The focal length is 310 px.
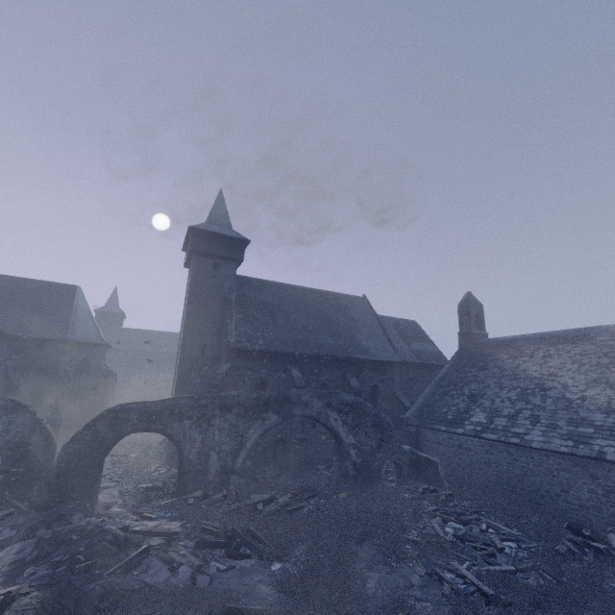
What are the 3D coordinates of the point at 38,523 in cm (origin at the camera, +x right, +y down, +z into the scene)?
(-856, 688, 980)

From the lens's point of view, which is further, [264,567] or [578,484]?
[578,484]

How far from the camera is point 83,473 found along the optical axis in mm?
11766

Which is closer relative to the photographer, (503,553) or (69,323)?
(503,553)

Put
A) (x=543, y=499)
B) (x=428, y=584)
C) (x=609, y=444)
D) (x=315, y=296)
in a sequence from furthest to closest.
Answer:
(x=315, y=296) > (x=543, y=499) > (x=609, y=444) > (x=428, y=584)

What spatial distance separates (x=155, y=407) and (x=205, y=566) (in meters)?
6.40

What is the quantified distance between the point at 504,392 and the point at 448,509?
26.7 ft

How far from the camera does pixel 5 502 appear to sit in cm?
1156

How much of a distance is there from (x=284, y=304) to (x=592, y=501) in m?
19.1

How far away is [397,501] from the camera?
13.4m

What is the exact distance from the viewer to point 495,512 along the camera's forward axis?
1283 cm

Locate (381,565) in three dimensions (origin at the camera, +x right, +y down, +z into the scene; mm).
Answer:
(2195, 7702, 9180)

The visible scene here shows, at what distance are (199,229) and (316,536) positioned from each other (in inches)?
743

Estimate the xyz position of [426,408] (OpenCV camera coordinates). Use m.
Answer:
(8.17, 6.98, 21.17)

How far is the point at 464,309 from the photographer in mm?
25016

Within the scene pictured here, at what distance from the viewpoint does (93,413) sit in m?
22.8

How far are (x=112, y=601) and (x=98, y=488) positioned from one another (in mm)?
6703

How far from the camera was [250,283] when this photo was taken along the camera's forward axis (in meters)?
24.0

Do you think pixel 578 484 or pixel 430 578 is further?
pixel 578 484

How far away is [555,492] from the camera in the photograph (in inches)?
521

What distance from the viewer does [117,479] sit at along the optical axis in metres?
15.3

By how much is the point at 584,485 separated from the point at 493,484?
406 centimetres

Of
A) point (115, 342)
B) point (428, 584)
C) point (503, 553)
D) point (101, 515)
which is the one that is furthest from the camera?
point (115, 342)
